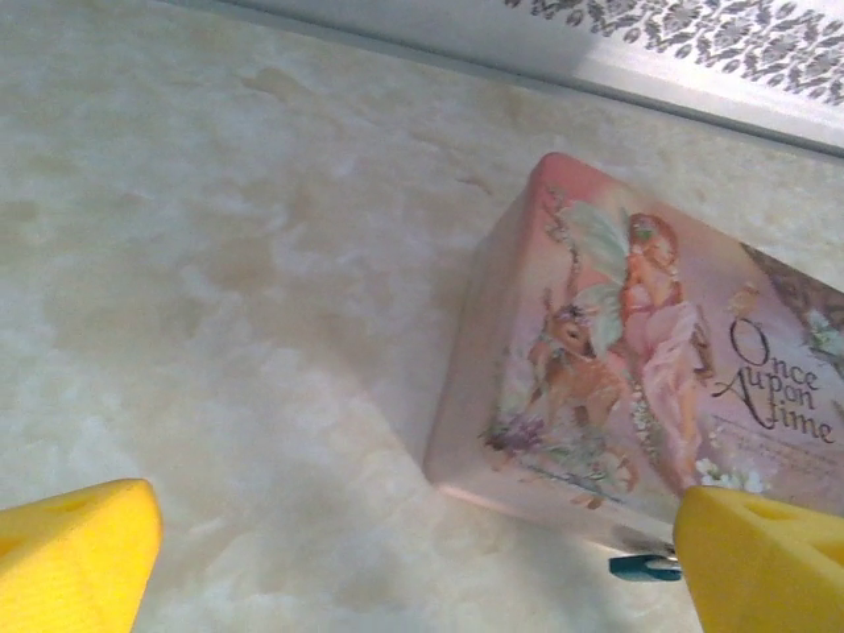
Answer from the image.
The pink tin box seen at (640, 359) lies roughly 181 millimeters from the fingertips.
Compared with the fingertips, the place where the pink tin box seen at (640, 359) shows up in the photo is higher.
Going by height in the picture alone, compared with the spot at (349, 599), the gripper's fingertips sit higher.
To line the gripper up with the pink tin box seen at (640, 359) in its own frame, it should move 104 millimeters right and 50 millimeters down.
